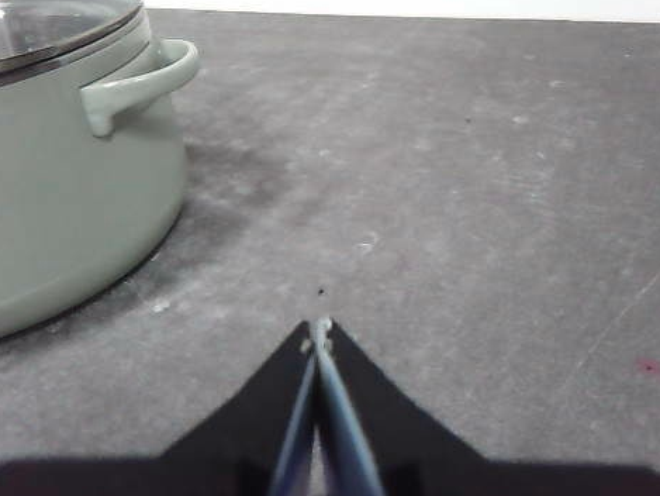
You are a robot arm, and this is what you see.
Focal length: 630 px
I'd like the distance from the camera to the surface at 524,154.
45.7 cm
Please give distance of the surface at 380,126 from the surface at 376,314.
23.2 cm
Determine the distance from the surface at 214,127 to the surface at 524,154.
25.5 cm
Would the surface at 583,416 be more than 20 cm from the camera in this shot? True or false?
True
Depth estimate for the surface at 197,422, please.
28.0 cm
What depth does the camera see the surface at 546,317 at?
31.6 cm
